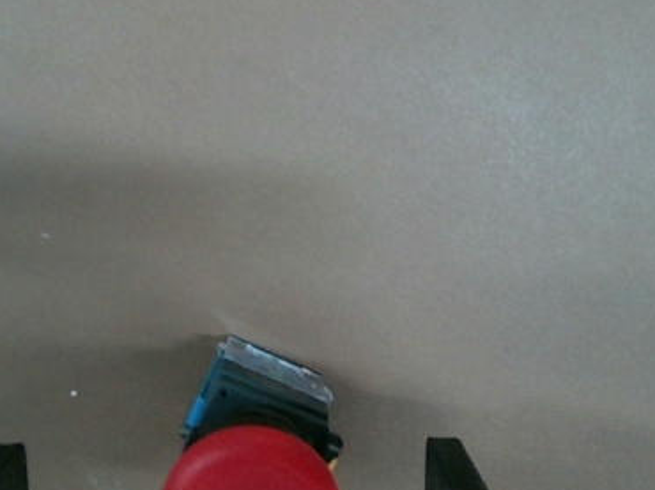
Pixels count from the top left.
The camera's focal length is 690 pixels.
**How far from the camera would you say the point at (429, 151) is in centimetres? Just the number.**
21.3

**What depth would a depth sensor at the camera report for the point at (636, 444) in centimetres? Just the number.**
23.6

**What distance is the point at (215, 121) from the camera at in centimetres? Just the number.**
20.6

